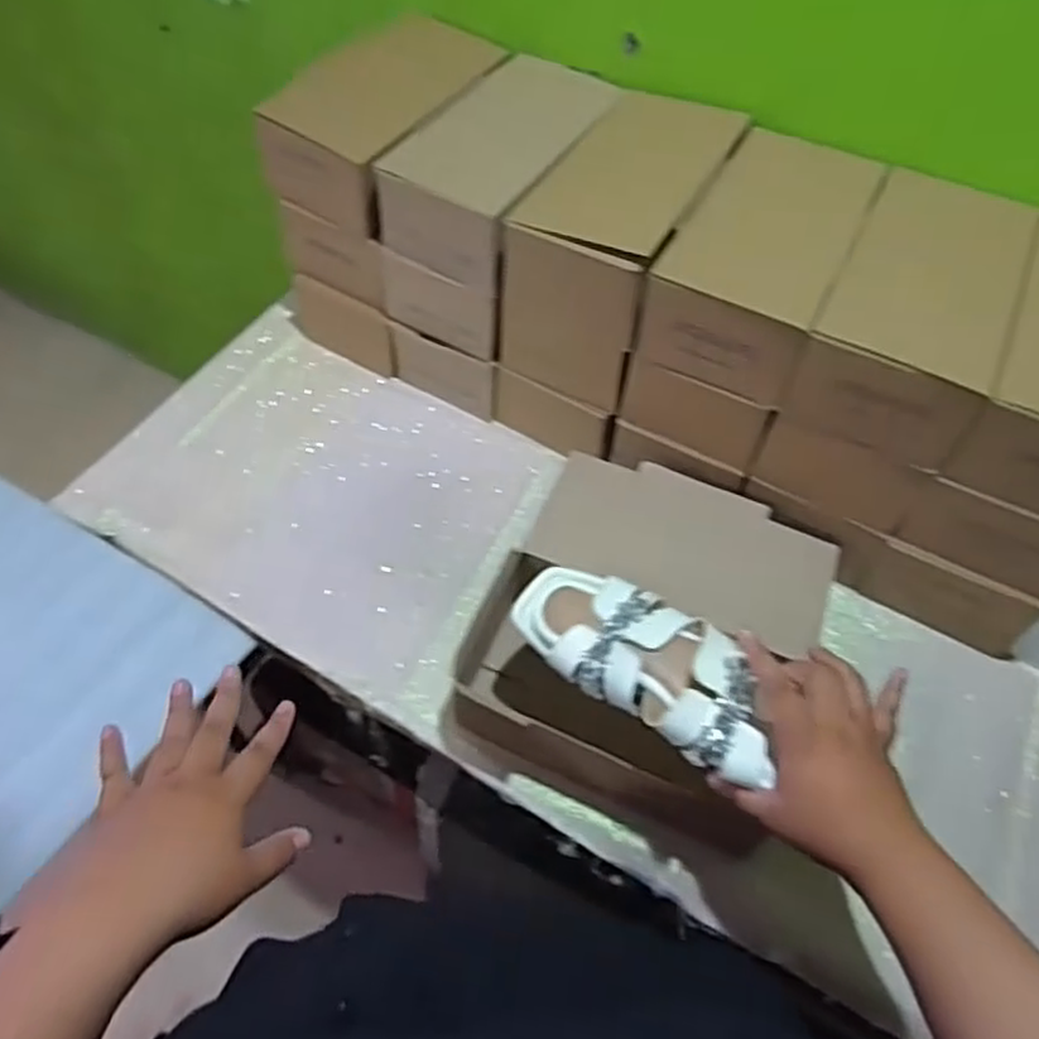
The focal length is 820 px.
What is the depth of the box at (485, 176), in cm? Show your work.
Opposite edges: (546, 61), (418, 264)
Real span ≈ 25.7 cm
Span in pixels = √((546 - 418)² + (264 - 61)²) = 240 px
Distance from the camera = focal length · real span / span in pixels = 820 · 25.7 / 240 = 87.8 cm
